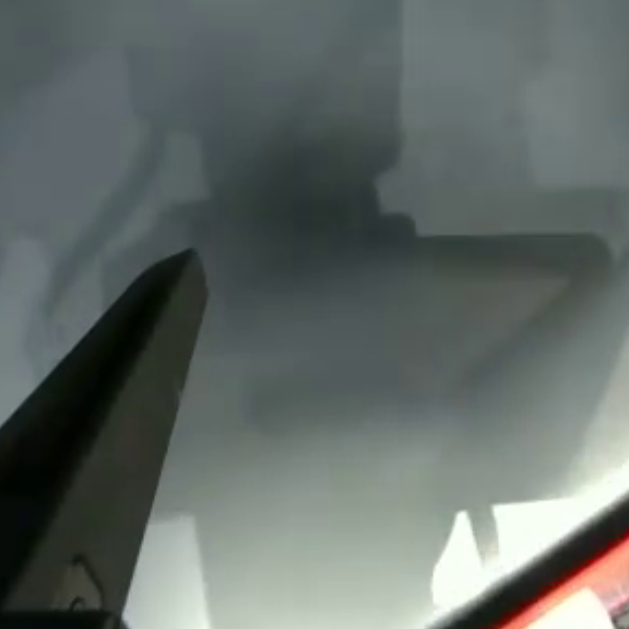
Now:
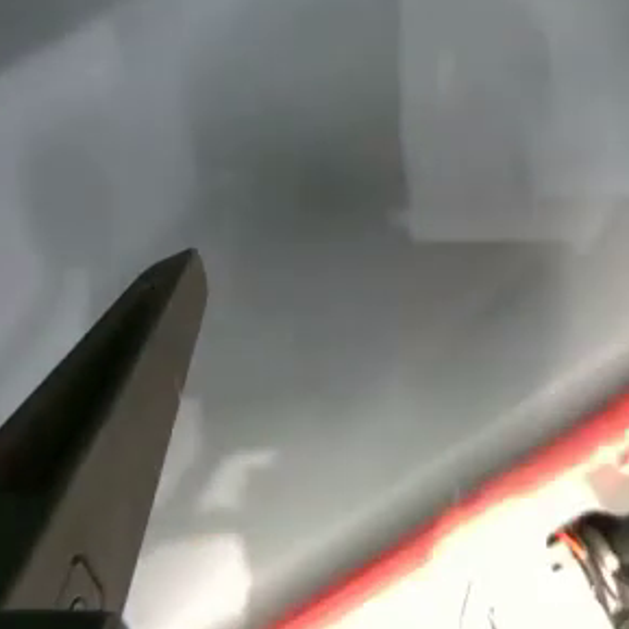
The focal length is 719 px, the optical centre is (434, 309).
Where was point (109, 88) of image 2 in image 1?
[24, 190]
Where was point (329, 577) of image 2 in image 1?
out of view
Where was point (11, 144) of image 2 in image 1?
out of view
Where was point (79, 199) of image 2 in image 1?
out of view
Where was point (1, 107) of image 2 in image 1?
out of view
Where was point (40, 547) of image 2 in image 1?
on the gripper
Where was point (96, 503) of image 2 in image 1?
on the gripper
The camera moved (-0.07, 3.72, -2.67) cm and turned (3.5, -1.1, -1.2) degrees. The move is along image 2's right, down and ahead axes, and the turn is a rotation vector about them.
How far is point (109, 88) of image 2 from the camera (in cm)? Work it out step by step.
Match in image 1: (24, 190)
Lens distortion: small
Corrected for the turn = (24, 190) rotated by (-3.5, 1.1, 1.2) degrees = (48, 228)
Disparity in y = 228 - 88 = 140 px
Pixels from centre = 228 - 309 = -81 px
Depth = (focal length * move down - pixels from centre * move ahead) / disparity = (719 * 3.72 - (-81) * (-2.67)) / 140 = (2674.68 - 216.27) / 140 = 2458.41 / 140 = 17.6 cm
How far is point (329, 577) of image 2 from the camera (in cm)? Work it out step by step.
Match in image 1: out of view, so can't triangulate
Depth: about 17.1 cm
